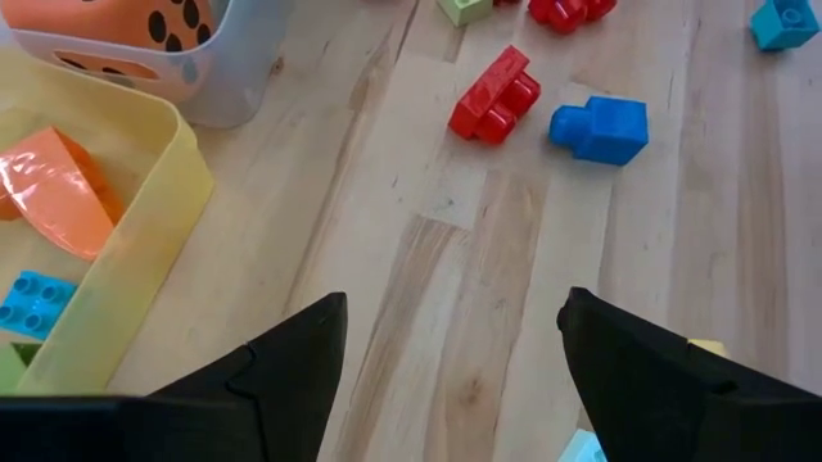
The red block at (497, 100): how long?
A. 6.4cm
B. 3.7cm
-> A. 6.4cm
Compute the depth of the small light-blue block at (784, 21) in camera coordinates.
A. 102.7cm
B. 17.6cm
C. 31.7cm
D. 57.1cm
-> C. 31.7cm
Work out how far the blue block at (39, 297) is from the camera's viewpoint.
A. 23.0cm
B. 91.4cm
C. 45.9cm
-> A. 23.0cm
